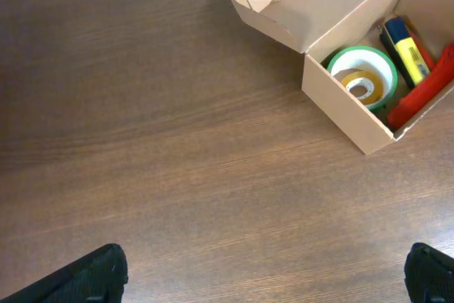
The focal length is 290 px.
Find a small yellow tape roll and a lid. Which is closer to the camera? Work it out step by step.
Small yellow tape roll: pixel (363, 79), depth ≈ 40.2 cm
Lid: pixel (295, 18), depth ≈ 34.1 cm
Compare the depths: 34.1 < 40.2
Closer: lid
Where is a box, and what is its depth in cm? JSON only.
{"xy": [319, 23], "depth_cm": 32.9}
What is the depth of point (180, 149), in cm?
42.0
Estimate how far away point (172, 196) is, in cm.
40.8
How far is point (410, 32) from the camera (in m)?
0.430
